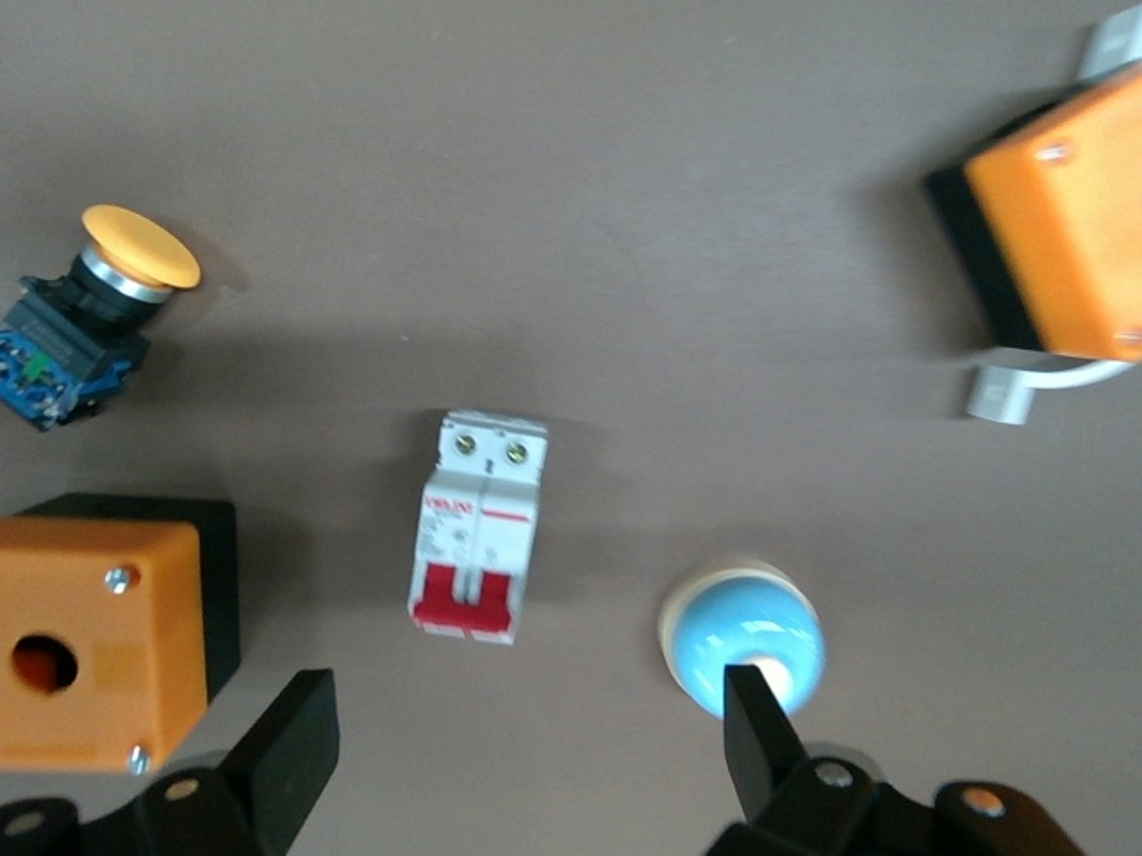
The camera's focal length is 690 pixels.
Exceeds 25 mm in width: the breaker @ (x=482, y=491)? Write 1 for yes and 0 for no. -> 1
How long is the breaker @ (x=482, y=491) from one end to the other in millimetres? Tell me briefly. -> Estimated 74 mm.
